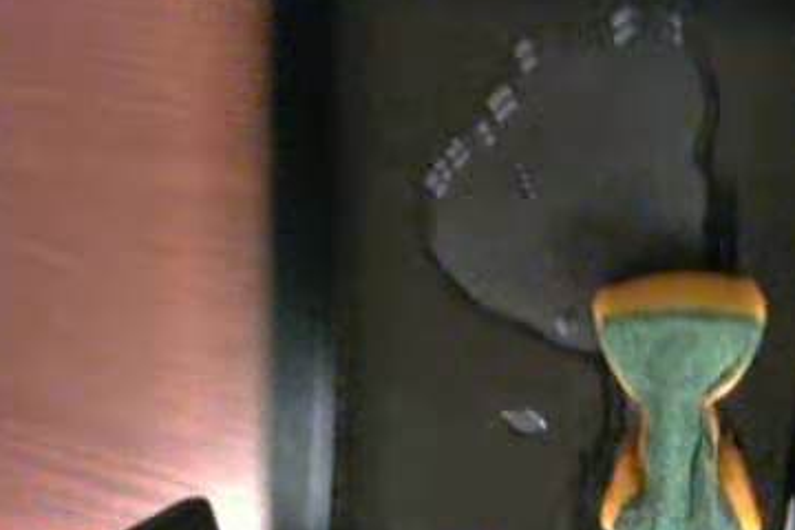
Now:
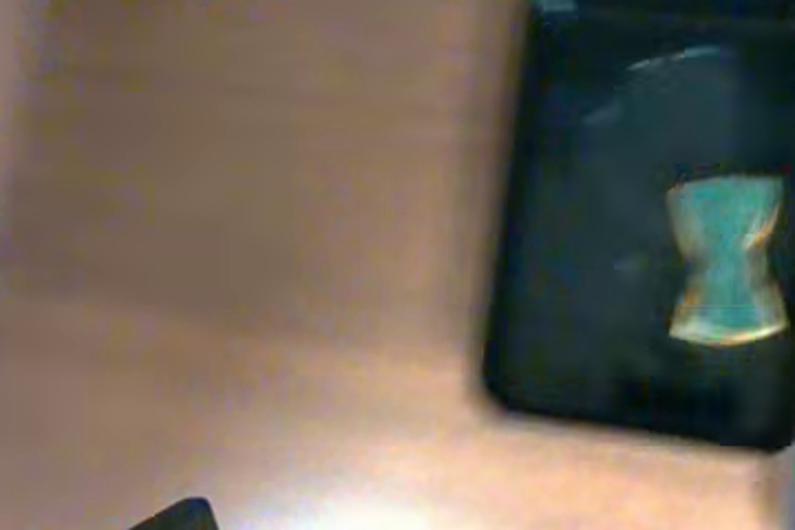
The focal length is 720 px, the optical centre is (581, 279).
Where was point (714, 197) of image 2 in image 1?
[661, 328]
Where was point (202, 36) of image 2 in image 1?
out of view
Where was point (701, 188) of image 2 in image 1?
[637, 305]
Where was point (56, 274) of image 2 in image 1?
out of view
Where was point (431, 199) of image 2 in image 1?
[174, 291]
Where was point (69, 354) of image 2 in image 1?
out of view
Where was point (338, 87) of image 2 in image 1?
out of view
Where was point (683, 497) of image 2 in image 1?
out of view
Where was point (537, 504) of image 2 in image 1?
out of view
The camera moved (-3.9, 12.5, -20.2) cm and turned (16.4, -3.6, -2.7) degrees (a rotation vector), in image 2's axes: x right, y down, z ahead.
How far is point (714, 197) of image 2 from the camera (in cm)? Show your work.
Same point in image 1: (661, 328)
Lens distortion: small
With the camera's turn undone = (661, 328) rotated by (-16.4, 3.6, 2.7) degrees = (707, 552)
Parallax in y = 552 - 197 = 355 px
Pixels from centre = 552 - 279 = 273 px
Depth = (focal length * move down - pixels from centre * move ahead) / parallax = (720 * 12.5 - 273 * (-20.2)) / 355 = (9000 - (-5514.6)) / 355 = 14514.6 / 355 = 40.9 cm
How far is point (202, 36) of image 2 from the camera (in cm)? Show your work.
Same point in image 1: out of view, so can't triangulate
Estimated depth ≈ 50.1 cm
